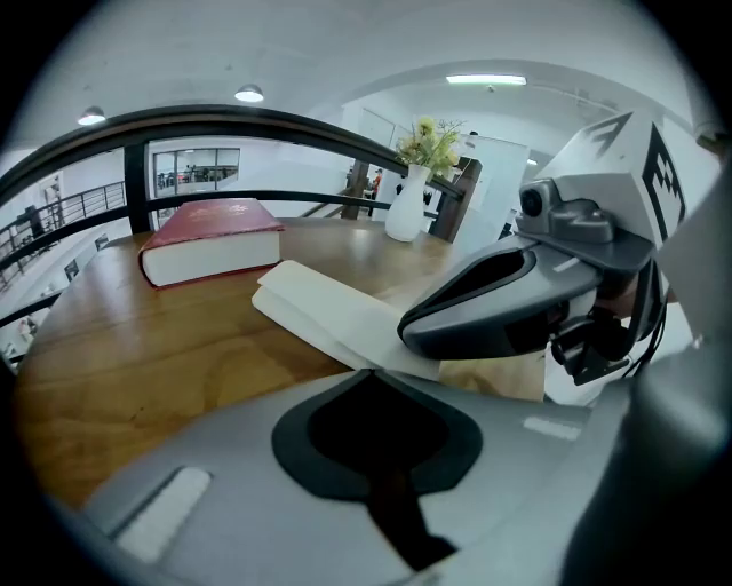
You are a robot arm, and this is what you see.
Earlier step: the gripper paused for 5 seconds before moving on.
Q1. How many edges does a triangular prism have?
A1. Nine edges

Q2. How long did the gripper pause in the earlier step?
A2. It paused for 5 seconds.

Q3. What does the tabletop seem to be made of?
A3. Wood, by the look of it

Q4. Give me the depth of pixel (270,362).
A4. About 0.106 meters

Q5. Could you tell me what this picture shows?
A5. A fisheye view of a table by a railing, holding a thick red book, a folded off-white item and a white vase of flowers, with grey gripper devices in the foreground.

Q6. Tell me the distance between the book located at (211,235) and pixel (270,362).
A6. About 0.152 meters

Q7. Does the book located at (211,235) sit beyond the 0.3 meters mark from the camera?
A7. No

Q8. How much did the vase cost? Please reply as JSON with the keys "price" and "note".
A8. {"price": null, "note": "The photo doesn't show what the vase cost, so I can't tell."}

